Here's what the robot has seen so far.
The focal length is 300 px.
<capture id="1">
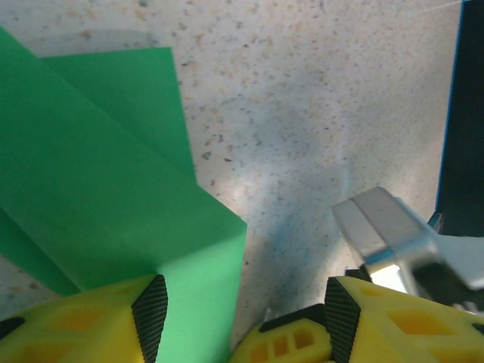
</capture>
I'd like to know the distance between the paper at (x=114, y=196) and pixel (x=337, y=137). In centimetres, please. 15.8 centimetres
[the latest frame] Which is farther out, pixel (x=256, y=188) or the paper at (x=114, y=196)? Pixel (x=256, y=188)
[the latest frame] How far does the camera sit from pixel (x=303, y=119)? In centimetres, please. 16.3 centimetres
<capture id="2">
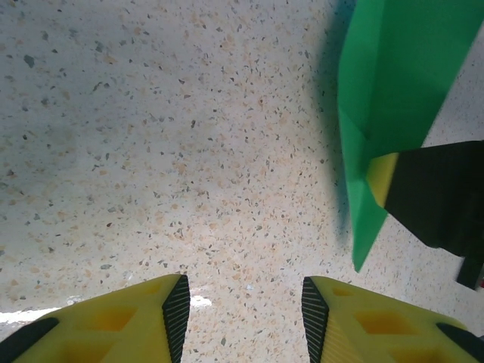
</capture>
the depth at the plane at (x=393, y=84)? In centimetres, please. 20.2 centimetres
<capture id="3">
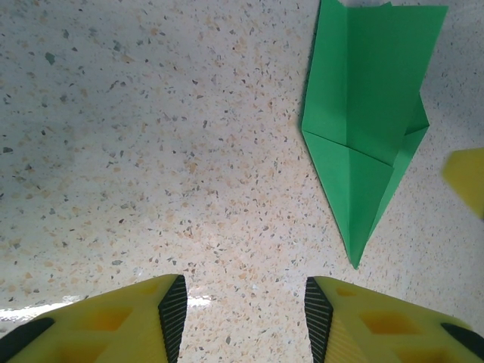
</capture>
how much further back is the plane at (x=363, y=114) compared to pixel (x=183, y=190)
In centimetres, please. 5.6 centimetres
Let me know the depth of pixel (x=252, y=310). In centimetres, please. 19.1 centimetres
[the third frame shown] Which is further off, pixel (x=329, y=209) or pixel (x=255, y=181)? Pixel (x=329, y=209)
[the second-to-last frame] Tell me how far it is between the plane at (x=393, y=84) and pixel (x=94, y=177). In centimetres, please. 19.7 centimetres
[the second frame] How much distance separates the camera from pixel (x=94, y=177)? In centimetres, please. 13.2 centimetres
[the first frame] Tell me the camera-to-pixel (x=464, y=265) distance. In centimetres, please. 8.7 centimetres
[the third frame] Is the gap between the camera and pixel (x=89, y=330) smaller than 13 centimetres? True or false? True
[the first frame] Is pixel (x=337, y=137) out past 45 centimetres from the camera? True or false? False
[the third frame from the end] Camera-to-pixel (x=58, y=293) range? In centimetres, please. 8.4 centimetres
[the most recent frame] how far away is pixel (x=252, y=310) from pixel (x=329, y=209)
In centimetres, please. 9.3 centimetres
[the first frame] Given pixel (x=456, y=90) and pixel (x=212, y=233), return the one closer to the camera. Pixel (x=212, y=233)
